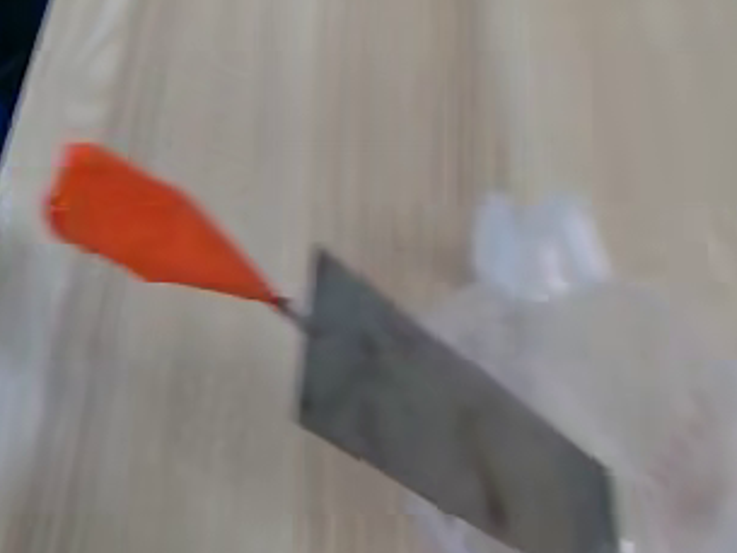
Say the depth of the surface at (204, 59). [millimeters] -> 415 millimeters
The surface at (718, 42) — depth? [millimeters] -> 432 millimeters
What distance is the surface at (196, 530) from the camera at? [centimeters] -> 30.6 centimeters
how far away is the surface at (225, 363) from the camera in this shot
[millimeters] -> 337 millimeters
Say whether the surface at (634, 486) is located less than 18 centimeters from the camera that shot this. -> No
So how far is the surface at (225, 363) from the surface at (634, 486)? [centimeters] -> 14.3 centimeters
